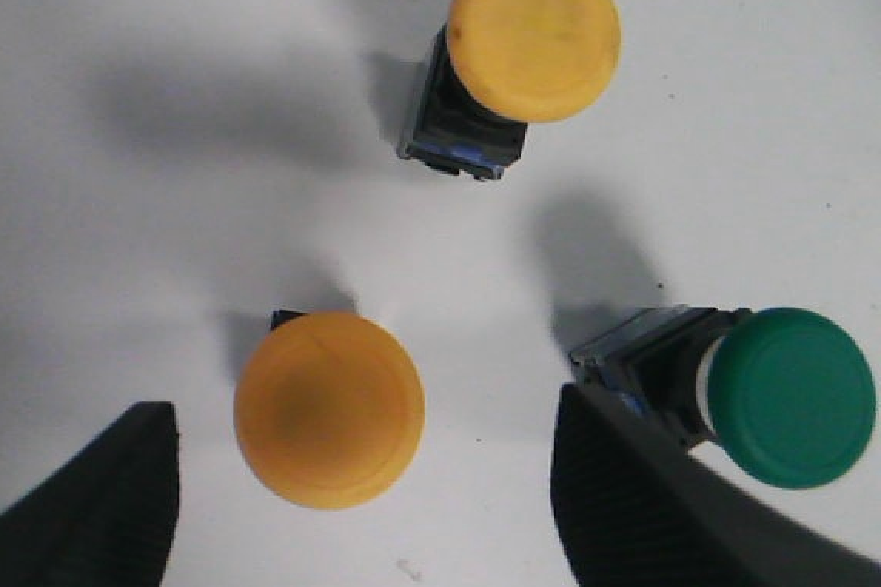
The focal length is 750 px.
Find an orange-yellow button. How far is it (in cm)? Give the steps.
Location: (533, 30)
Endpoints: (447, 34), (619, 34)
Span in pixels = 619 - 447 = 172 px
Real span ≈ 3.8 cm
Distance from the camera = focal length × real span / span in pixels = 750 × 3.8 / 172 = 16.6 cm
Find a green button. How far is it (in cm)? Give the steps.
Location: (790, 385)
Endpoints: (791, 308), (791, 487)
Span in pixels = 487 - 308 = 179 px
Real span ≈ 3.9 cm
Distance from the camera = focal length × real span / span in pixels = 750 × 3.9 / 179 = 16.3 cm
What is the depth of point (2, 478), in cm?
22.0
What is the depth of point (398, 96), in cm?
24.2
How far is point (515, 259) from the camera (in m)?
0.242
